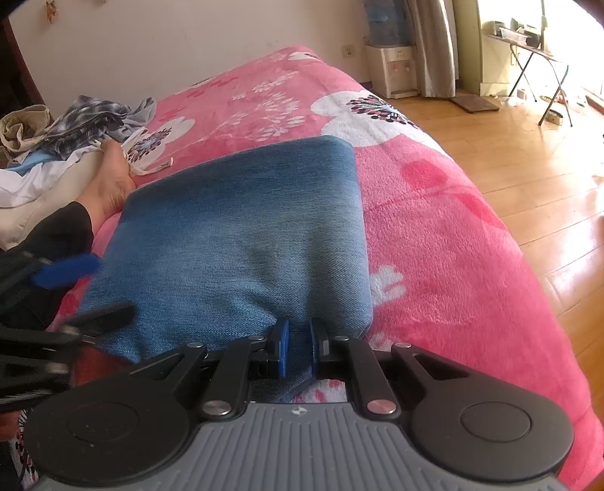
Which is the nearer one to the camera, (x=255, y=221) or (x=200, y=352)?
(x=200, y=352)

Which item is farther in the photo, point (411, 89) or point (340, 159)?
point (411, 89)

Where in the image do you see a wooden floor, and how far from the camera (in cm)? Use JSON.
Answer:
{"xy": [509, 150], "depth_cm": 97.3}

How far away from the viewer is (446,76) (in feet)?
3.98

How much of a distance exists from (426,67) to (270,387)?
1.79 metres

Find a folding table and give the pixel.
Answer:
[529,49]

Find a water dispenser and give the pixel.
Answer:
(393, 70)

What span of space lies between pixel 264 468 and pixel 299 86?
0.61m

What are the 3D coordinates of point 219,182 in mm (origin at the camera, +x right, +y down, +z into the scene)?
(-65, -63, 217)

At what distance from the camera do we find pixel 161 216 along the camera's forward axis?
21.7 cm

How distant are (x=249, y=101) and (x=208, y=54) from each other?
1.38 metres

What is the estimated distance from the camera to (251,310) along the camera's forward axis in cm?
15.6

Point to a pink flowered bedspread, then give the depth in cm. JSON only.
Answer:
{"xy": [434, 227], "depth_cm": 20.0}

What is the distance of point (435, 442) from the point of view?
0.142 ft

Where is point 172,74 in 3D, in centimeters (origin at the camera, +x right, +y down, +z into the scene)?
(-84.4, -123.6, 143.3)

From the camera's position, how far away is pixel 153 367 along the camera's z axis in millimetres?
71

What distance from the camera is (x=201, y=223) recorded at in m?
0.20

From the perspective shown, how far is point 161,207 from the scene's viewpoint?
223mm

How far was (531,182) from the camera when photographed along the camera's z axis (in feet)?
2.74

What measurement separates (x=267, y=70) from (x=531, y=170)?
3.787ft

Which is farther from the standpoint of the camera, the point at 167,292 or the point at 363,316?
the point at 167,292
